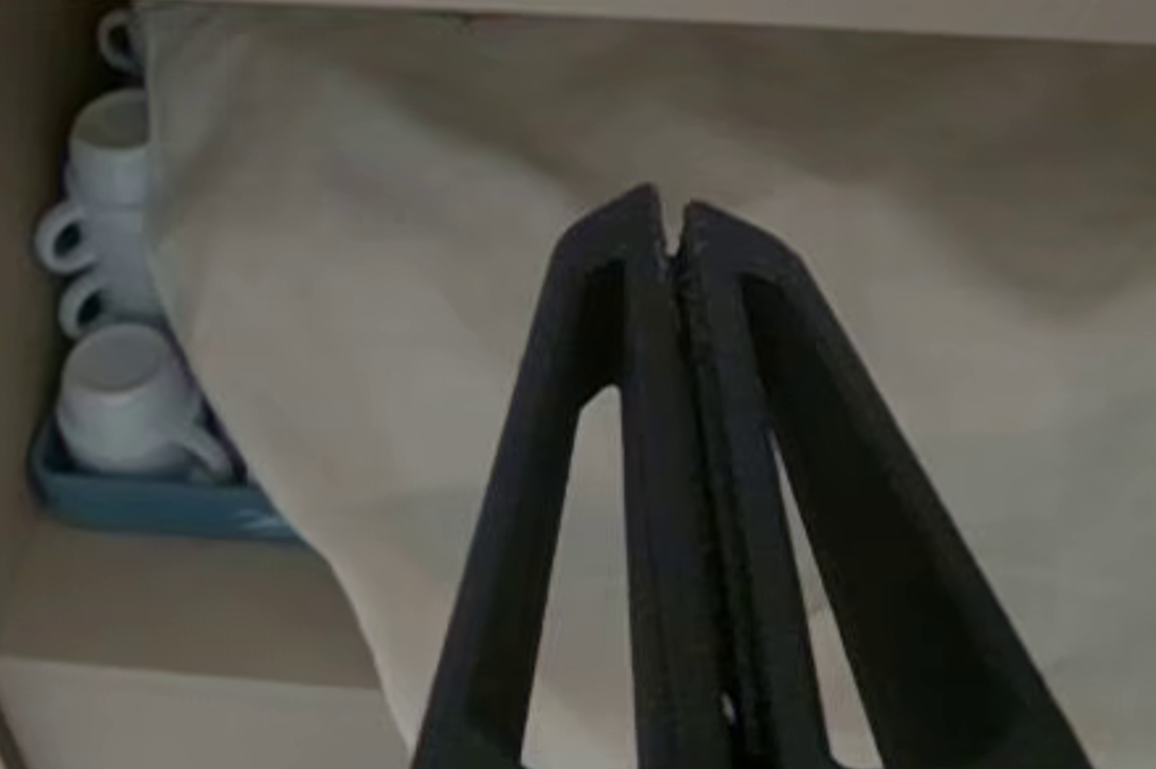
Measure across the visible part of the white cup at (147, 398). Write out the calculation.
Actual size ≈ 7.2 cm
Edges: (141, 475), (153, 331)
Size in the image = √((153 - 141)² + (475 - 331)²) = 144 px
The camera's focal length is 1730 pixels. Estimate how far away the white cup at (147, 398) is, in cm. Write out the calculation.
Distance = focal length · actual size / size in the image = 1730 · 7.2 / 144 = 86.5 cm
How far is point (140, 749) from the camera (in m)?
0.871
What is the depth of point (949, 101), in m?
0.773
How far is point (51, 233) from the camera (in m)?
0.857
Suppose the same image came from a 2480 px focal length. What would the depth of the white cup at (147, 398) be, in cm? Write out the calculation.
Distance = focal length · actual size / size in the image = 2480 · 7.2 / 144 = 124.0 cm
